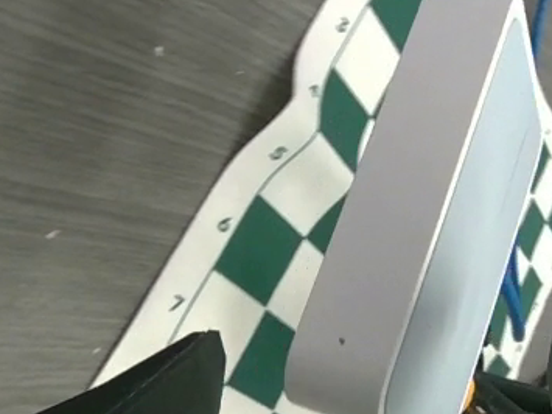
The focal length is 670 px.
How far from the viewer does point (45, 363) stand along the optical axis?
9.34 inches

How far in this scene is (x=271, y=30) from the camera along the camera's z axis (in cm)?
28.3

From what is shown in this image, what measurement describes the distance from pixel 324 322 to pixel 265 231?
15.5 cm

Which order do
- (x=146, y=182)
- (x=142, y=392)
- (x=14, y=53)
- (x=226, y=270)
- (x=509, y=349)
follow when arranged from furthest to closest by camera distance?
(x=509, y=349) → (x=226, y=270) → (x=146, y=182) → (x=14, y=53) → (x=142, y=392)

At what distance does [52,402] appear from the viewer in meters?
0.24

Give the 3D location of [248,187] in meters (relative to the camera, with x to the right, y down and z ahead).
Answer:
(-0.010, -0.008, 0.285)

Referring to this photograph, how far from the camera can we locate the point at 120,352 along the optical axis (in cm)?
25.5

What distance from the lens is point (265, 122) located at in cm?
28.8

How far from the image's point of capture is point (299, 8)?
29.2 cm

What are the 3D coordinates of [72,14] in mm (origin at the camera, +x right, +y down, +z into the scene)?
(-62, -59, 228)

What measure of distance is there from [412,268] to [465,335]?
49mm

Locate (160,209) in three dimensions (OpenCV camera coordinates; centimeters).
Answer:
(-4.1, 0.1, 26.0)

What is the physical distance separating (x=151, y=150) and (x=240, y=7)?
6.7cm

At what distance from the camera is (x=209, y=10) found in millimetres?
262

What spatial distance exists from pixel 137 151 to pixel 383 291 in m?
0.14

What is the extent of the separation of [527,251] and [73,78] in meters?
0.36

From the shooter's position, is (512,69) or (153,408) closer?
(153,408)

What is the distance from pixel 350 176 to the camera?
1.067 feet

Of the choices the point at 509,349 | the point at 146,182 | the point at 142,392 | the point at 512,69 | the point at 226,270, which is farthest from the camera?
the point at 509,349

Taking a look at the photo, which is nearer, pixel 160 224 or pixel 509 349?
pixel 160 224

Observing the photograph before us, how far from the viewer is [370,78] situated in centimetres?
32.8

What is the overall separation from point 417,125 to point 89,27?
129 millimetres

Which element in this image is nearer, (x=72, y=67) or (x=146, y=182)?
(x=72, y=67)
